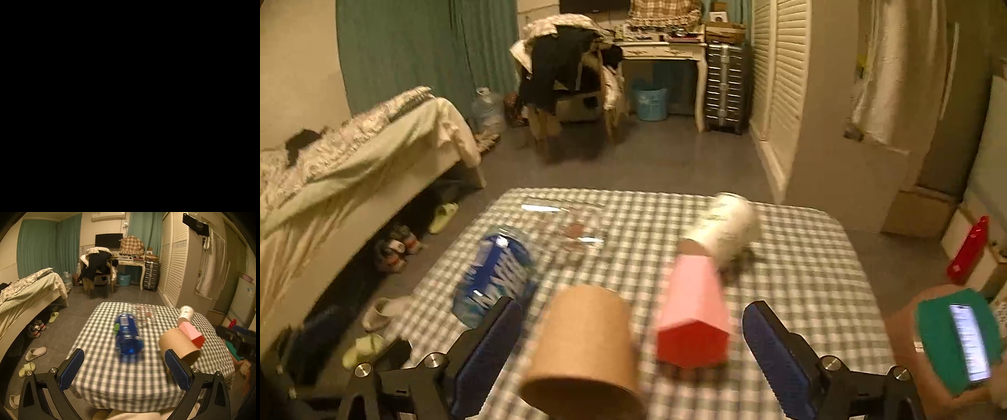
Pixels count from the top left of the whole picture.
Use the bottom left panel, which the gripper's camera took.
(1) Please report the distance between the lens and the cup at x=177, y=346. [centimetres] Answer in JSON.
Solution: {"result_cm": 17.6}
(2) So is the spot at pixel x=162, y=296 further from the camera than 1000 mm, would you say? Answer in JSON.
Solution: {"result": true}
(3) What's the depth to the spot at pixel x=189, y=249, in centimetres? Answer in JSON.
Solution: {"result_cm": 69.4}
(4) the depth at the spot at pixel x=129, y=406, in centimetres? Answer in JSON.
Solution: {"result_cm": 15.6}
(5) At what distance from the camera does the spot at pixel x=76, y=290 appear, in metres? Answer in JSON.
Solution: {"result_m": 2.038}
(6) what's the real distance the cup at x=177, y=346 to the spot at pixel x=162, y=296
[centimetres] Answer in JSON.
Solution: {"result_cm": 188.2}
